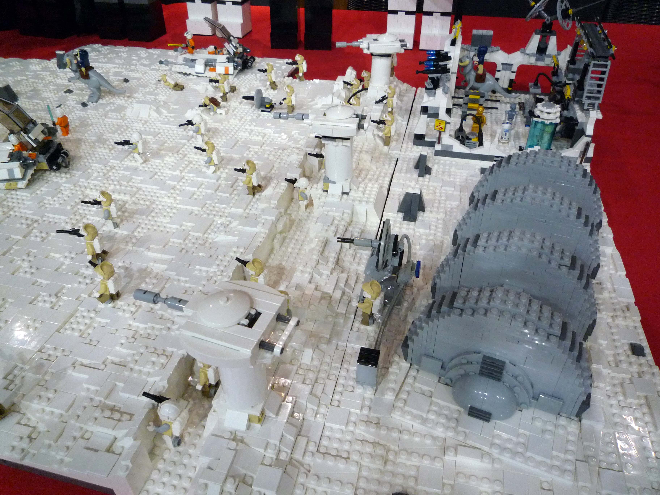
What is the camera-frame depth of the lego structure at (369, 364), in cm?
38.4
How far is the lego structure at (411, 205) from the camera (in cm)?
57.4
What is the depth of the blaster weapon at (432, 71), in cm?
81.7
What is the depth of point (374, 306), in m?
0.383
